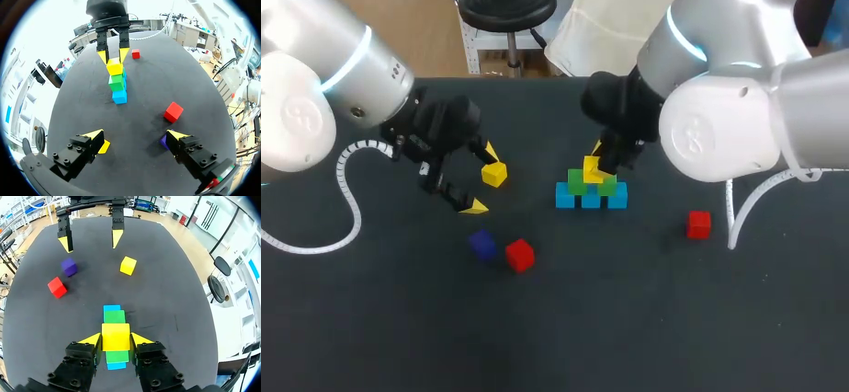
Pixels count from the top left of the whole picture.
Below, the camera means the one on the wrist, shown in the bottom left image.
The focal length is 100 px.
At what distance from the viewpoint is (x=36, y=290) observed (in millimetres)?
178

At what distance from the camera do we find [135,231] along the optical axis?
36.9 cm

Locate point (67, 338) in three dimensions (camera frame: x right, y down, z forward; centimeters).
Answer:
(-12.0, 8.7, 15.6)

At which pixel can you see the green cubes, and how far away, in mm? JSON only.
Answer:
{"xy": [114, 317], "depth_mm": 139}

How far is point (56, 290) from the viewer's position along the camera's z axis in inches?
6.54

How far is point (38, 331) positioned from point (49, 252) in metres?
0.259

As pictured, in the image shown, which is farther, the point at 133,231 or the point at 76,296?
the point at 133,231

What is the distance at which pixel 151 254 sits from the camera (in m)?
0.311

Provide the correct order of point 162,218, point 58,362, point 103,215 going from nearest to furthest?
point 58,362 → point 103,215 → point 162,218

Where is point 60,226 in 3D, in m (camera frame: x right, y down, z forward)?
(-0.128, -0.133, 0.128)

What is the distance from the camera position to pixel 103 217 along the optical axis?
0.398m

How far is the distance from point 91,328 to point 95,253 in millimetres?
210

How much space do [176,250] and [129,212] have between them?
2.239 metres

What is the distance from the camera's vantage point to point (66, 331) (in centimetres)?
16.2

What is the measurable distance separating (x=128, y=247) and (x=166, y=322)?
251 millimetres

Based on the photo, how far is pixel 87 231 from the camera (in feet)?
1.050

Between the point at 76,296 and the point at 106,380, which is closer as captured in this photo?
the point at 106,380

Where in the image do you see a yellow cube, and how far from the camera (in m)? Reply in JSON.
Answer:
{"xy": [116, 336], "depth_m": 0.110}

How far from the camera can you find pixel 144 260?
0.292m
